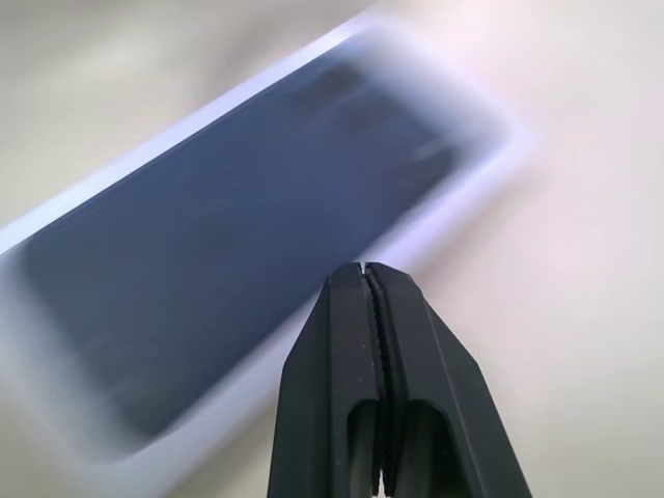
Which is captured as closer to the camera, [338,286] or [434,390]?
[434,390]

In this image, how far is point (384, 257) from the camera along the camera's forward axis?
0.413ft

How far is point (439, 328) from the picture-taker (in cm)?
7.1

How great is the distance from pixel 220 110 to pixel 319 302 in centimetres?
10.6

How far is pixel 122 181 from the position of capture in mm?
130

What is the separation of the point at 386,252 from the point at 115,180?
0.294 feet

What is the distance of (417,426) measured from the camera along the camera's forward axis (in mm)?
60

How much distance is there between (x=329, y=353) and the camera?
0.065 metres

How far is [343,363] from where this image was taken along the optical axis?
6.3cm

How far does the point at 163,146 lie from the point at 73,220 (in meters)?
0.039

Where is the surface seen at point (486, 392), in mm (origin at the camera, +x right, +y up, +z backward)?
(24, -22, -62)

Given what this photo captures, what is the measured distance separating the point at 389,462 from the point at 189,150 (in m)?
0.113

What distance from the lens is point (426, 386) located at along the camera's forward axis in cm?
6.0

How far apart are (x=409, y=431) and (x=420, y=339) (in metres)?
0.014

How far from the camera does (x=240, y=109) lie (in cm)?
15.3

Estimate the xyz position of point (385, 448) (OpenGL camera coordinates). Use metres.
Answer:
(0.009, -0.031, -0.063)

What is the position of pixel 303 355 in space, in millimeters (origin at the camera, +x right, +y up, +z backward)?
(-4, -18, -68)

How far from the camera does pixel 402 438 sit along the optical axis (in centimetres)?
6.2

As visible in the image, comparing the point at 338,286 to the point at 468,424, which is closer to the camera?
the point at 468,424

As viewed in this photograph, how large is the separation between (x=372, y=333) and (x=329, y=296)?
0.039 feet
